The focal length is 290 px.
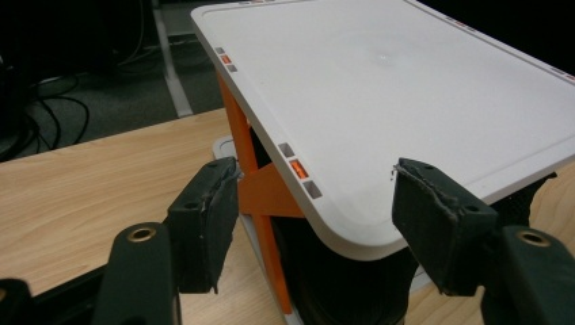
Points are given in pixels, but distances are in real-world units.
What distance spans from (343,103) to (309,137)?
0.046 meters

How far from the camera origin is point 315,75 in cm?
23.5

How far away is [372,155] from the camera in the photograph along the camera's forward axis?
0.595 feet

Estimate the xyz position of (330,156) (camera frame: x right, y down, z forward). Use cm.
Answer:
(2.7, -0.3, 17.8)

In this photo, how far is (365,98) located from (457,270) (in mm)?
167

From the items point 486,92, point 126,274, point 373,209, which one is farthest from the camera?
point 486,92

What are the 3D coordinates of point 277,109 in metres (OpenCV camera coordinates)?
(-0.006, -0.037, 0.204)

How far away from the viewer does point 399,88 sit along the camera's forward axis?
232 millimetres

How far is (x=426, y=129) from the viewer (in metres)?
0.201

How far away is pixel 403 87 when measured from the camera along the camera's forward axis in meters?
0.234

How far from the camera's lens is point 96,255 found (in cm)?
32.1

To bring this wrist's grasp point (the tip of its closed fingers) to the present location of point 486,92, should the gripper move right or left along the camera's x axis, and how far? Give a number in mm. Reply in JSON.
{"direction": "right", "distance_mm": 152}

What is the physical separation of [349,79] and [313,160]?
0.096 m

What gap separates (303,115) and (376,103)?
5.8cm

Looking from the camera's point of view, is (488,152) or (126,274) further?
(488,152)

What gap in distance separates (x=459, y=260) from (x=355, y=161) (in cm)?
10.9

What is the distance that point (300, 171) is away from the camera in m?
0.166

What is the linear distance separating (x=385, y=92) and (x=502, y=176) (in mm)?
97

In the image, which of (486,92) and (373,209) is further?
(486,92)

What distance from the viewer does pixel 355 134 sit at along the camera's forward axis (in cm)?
19.3

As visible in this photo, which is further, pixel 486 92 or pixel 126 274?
pixel 486 92

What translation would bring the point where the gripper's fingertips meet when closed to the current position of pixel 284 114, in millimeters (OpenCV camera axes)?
(-12, -39, 88)

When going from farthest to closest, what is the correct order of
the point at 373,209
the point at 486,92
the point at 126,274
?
the point at 486,92 > the point at 373,209 > the point at 126,274

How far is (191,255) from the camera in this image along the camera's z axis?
0.072m

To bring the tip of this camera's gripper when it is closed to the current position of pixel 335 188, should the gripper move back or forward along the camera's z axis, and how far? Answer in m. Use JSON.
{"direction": "forward", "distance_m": 0.049}

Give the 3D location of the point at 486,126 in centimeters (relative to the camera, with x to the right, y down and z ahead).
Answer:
(14.3, -2.5, 20.8)

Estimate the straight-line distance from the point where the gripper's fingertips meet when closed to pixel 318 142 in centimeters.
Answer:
7.5
